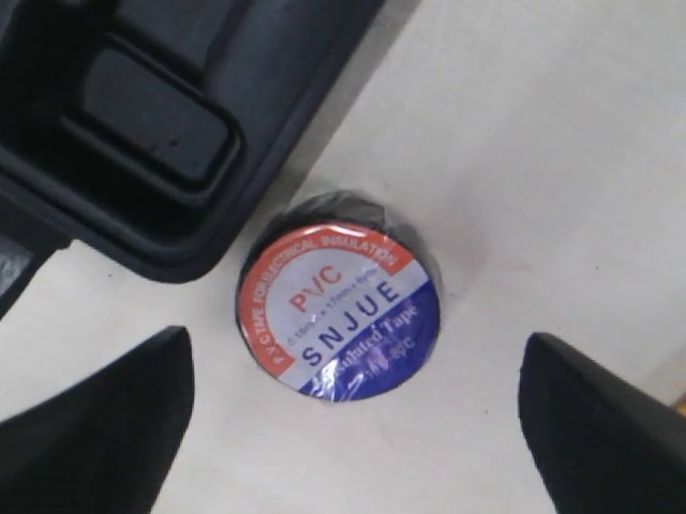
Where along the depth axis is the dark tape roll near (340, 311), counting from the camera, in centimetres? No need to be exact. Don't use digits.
Thirteen centimetres.
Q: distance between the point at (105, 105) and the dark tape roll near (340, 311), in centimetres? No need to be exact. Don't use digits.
Eight centimetres.
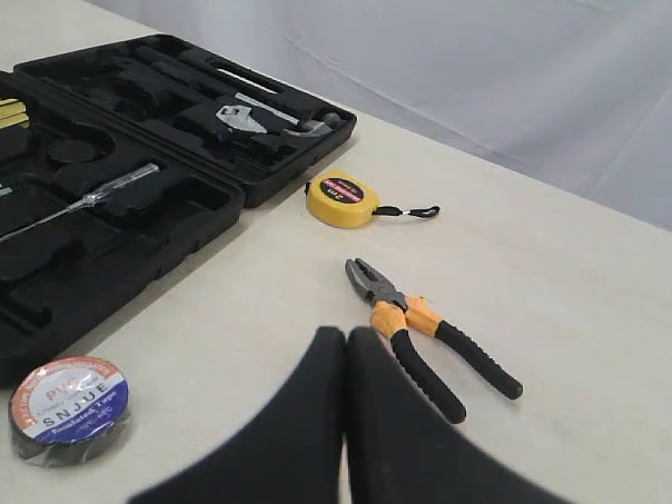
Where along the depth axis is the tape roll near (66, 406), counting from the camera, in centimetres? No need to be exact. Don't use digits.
Twenty-seven centimetres.
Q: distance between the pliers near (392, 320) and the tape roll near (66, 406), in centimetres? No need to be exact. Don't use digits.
Twenty centimetres.
